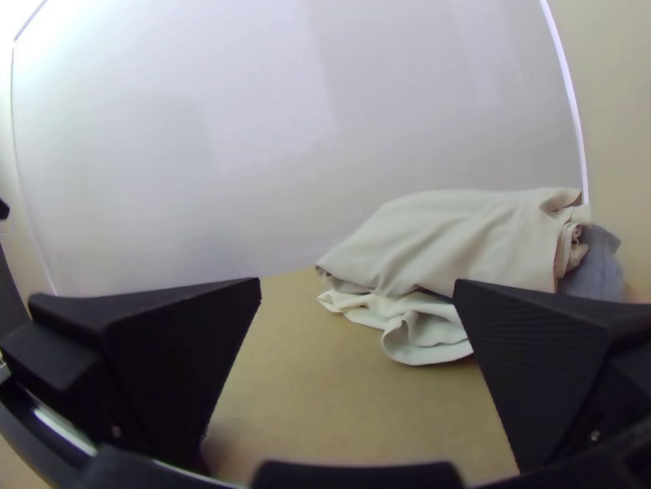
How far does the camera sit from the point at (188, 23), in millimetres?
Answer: around 559 millimetres
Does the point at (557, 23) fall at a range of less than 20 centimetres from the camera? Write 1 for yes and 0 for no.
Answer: 0
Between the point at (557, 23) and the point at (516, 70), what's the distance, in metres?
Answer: around 0.204 metres
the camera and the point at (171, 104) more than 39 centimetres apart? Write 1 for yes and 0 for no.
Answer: 1
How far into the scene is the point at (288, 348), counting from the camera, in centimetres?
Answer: around 35.7 centimetres
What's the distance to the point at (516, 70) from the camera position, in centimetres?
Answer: around 51.6 centimetres
